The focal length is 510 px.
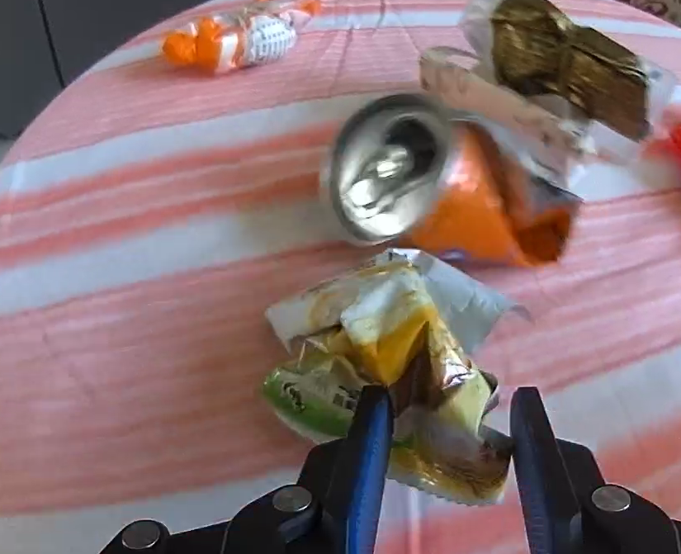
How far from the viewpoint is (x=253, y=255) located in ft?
0.654

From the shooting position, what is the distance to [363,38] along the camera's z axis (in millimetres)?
308

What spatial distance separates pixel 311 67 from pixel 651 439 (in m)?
0.259

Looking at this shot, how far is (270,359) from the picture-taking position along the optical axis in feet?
0.563

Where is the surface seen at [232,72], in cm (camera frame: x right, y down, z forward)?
(-6.8, -11.9, 28.4)

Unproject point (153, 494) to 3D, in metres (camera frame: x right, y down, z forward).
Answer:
(-0.062, 0.067, 0.144)

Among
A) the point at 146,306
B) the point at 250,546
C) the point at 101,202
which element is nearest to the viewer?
the point at 250,546

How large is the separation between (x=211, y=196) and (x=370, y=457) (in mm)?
158

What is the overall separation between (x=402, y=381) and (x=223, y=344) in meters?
0.079

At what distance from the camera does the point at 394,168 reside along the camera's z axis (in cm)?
16.2

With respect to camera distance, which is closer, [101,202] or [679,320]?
[679,320]

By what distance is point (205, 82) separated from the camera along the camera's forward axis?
0.913 feet

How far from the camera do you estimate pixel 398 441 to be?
0.119 m

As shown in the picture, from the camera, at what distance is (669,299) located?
17.9cm

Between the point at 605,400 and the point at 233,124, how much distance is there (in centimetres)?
21.3

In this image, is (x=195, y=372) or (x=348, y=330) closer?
(x=348, y=330)

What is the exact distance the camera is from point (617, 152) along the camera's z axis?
0.777 feet

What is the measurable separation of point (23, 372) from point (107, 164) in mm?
114

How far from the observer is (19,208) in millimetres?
223

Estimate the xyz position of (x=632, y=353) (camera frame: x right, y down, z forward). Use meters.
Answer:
(0.107, 0.029, 0.166)

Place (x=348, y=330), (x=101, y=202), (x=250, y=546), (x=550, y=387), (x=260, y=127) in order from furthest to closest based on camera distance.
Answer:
(x=260, y=127), (x=101, y=202), (x=550, y=387), (x=348, y=330), (x=250, y=546)

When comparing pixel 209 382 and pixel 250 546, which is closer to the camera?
pixel 250 546

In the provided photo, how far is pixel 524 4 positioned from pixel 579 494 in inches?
7.11
